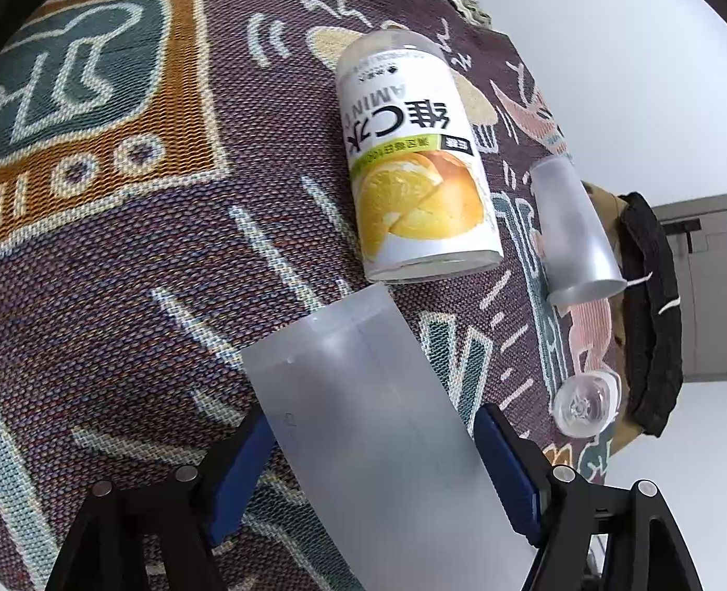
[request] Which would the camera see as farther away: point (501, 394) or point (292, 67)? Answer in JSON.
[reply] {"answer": "point (501, 394)"}
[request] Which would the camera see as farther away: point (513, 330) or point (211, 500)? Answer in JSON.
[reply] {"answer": "point (513, 330)"}
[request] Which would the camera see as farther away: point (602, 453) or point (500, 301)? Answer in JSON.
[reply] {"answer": "point (602, 453)"}
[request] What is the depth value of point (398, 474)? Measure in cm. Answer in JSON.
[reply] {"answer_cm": 9.1}
